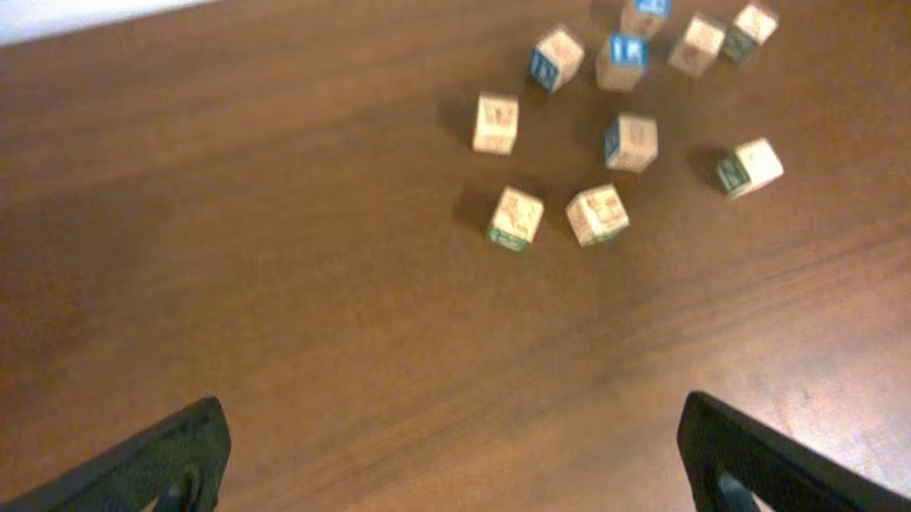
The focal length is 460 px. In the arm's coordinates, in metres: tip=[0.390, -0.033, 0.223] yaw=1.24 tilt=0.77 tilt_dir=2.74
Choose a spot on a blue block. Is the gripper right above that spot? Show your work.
Blue block: pixel (543, 68)
Where the gripper would land: (430, 409)
Error right in the image ≈ 0.086 m
Error up in the image ≈ 0.272 m
Image right, in the arm's axes = (cos(yaw), sin(yaw)) = (cos(1.24), sin(1.24)) = (0.325, 0.946)
Image up, in the arm's axes = (-sin(yaw), cos(yaw)) = (-0.946, 0.325)
Move = error right · image right + error up · image up = 0.086 · (0.325, 0.946) + 0.272 · (-0.946, 0.325) = (-0.229, 0.170) m
Target = tip + move = (0.390, -0.033) + (-0.229, 0.170) = (0.161, 0.137) m
Length of the move = √((-0.229)² + 0.170²) = 0.285 m
Lined up (within 0.02 m)? 0.285 ≥ 0.02, so no
